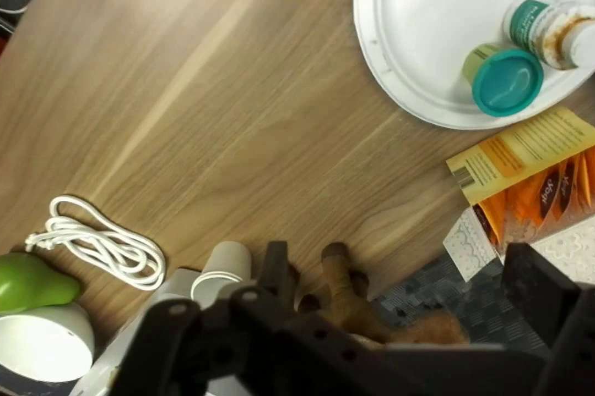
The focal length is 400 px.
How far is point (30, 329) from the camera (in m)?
0.479
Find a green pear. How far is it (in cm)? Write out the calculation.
Position in the image: (24, 283)
Edges: (18, 251), (29, 310)
Apparent span = √((29 − 18)² + (310 − 251)²) = 60 px
Physical span ≈ 6.6 cm
Depth = focal length × physical span / apparent span = 400 × 6.6 / 60 = 44.0 cm
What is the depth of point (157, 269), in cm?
46.9
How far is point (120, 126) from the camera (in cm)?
38.6
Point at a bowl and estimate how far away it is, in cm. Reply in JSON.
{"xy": [41, 340], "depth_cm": 49.0}
